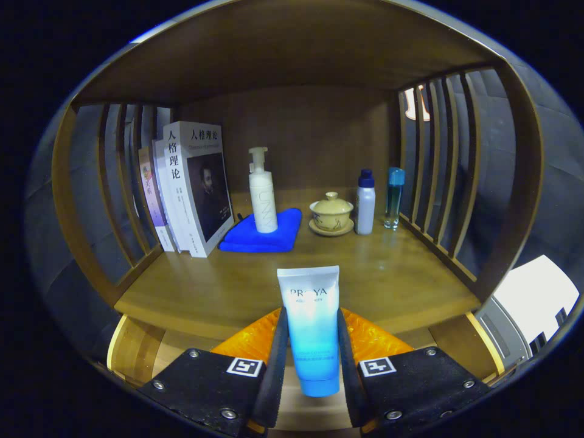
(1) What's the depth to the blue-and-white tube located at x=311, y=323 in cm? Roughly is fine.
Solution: 11 centimeters
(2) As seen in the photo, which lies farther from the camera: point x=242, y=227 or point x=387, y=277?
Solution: Point x=242, y=227
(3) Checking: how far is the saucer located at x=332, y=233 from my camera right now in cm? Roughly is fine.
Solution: 36 centimeters
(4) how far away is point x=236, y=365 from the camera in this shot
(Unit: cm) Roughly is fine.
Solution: 6 centimeters
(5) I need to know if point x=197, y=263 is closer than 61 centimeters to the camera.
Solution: Yes
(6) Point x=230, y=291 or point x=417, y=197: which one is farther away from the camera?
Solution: Point x=417, y=197
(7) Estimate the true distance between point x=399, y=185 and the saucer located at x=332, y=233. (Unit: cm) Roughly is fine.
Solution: 17 centimeters
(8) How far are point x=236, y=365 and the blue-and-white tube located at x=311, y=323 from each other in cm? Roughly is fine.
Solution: 7 centimeters
